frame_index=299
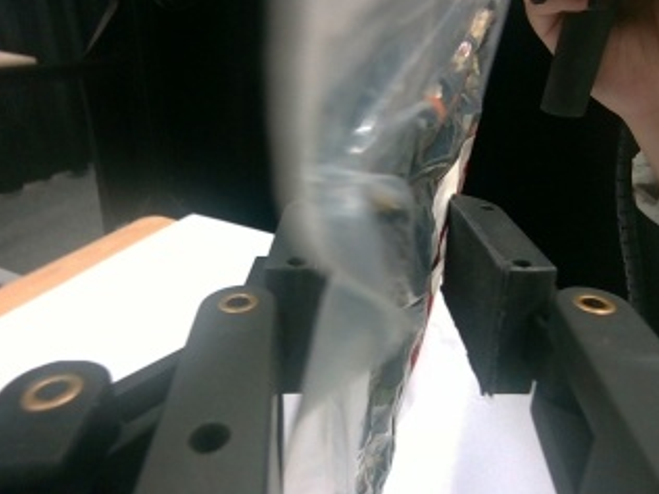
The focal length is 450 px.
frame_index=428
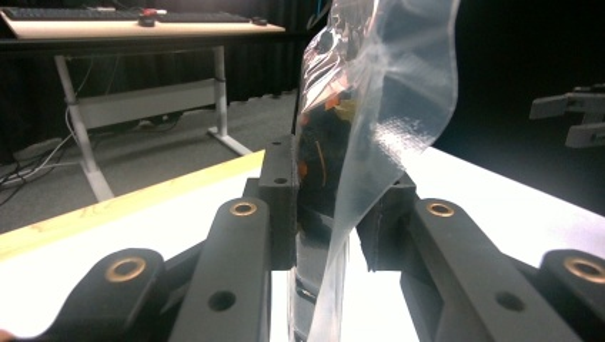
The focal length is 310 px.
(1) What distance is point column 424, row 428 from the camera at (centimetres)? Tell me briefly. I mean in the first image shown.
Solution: 32.7 centimetres or so.
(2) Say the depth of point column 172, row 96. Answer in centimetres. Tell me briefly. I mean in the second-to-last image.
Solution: About 132.9 centimetres from the camera.
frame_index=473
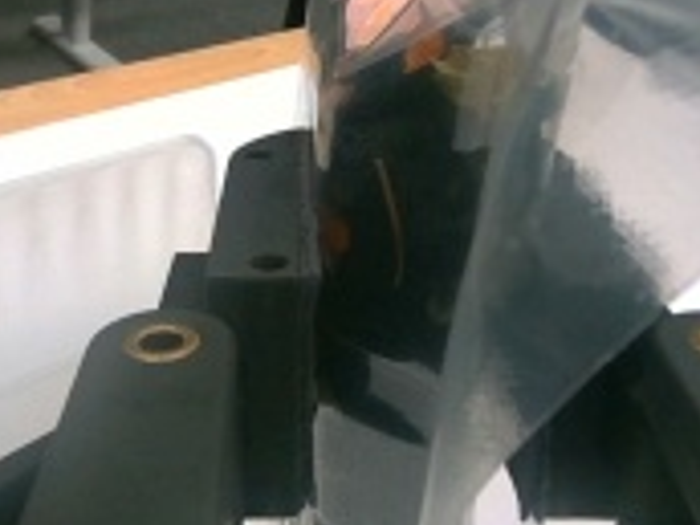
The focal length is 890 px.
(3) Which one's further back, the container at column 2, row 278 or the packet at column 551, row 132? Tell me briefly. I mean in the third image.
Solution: Looks like the container.
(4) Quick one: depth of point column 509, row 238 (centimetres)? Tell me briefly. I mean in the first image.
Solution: 9.0 centimetres from the camera.
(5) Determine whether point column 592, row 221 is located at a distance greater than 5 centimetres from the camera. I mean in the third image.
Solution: Yes
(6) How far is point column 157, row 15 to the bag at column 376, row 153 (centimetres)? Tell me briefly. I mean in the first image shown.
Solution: About 137.7 centimetres apart.
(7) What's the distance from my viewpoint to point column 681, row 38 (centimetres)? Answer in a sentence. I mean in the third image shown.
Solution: It's roughly 6.7 centimetres from the lens.
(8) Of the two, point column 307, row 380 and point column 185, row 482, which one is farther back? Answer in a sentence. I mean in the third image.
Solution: That's point column 307, row 380.
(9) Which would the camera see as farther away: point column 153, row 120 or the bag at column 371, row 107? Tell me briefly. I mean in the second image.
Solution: Point column 153, row 120, by depth.
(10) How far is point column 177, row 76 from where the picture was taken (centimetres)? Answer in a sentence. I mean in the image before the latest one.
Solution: It's about 206.0 centimetres away.
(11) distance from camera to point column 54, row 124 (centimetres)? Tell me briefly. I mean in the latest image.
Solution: Approximately 42.8 centimetres.
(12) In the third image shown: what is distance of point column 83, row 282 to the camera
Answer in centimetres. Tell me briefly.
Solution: About 24.7 centimetres from the camera.
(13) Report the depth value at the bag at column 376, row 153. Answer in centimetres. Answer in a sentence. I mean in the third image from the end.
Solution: It's 9.2 centimetres away.
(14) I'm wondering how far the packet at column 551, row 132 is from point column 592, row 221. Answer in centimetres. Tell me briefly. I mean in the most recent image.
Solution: 0.8 centimetres or so.
